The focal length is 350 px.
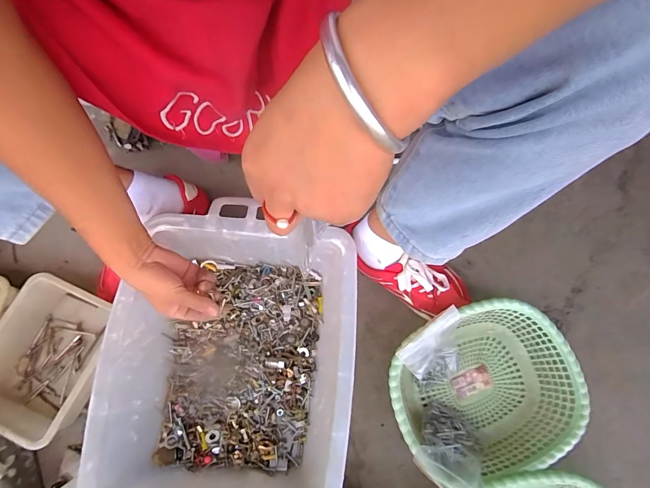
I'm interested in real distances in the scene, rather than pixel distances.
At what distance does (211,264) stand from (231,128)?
0.219 m

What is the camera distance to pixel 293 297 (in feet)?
1.870

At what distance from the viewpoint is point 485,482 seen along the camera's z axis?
1.440 ft

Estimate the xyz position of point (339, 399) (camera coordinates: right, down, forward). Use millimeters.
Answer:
(20, 205, 450)

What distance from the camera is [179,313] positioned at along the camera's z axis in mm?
448

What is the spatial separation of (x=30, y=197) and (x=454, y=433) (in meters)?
0.626

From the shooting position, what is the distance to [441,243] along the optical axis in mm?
377

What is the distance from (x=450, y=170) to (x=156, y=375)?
0.498 meters

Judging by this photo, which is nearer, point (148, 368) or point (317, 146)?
point (317, 146)

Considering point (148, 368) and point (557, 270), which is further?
point (557, 270)

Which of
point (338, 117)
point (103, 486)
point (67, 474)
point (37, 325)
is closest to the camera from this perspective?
point (338, 117)

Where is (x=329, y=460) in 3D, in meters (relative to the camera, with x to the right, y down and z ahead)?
(0.006, 0.273, 0.429)

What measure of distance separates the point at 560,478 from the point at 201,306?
0.521m

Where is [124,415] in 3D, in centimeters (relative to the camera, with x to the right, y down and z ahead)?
(-27.7, 23.8, 48.0)

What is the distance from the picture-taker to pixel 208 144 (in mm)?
504

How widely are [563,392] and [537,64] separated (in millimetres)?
497

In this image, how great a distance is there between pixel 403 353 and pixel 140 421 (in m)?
0.389

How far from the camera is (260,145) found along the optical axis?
0.186 m

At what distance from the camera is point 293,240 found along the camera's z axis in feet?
1.698

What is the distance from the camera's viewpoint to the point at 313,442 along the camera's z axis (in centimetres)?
50.7

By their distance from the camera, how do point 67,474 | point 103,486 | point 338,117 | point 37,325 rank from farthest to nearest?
1. point 37,325
2. point 67,474
3. point 103,486
4. point 338,117

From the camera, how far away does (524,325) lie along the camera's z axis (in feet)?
1.761

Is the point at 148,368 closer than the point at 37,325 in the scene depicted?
Yes
